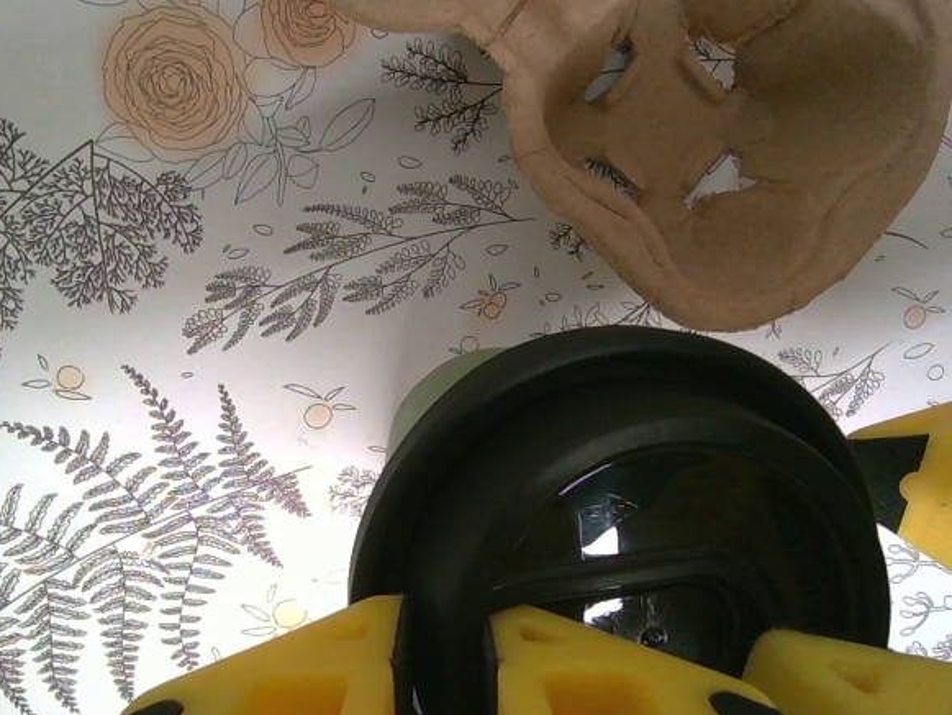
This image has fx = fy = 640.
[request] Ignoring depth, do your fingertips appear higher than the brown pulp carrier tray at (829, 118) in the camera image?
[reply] no
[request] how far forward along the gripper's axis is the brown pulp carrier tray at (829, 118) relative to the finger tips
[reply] 0.129 metres
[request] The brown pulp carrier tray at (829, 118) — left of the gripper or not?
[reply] no
